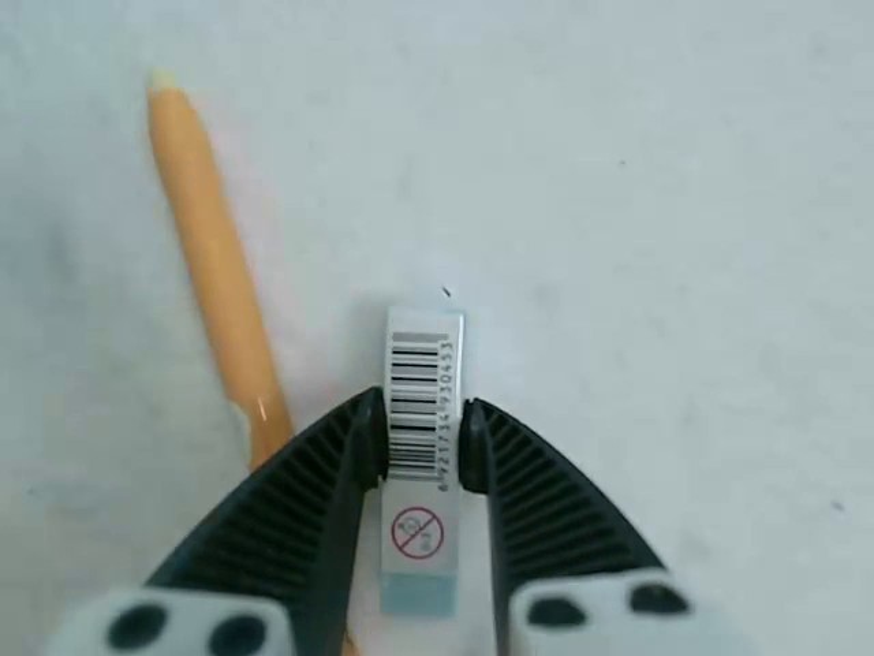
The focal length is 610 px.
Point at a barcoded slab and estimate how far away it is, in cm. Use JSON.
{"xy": [419, 371], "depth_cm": 13.5}
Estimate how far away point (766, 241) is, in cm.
13.8
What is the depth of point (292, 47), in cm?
14.2
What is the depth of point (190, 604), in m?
0.080
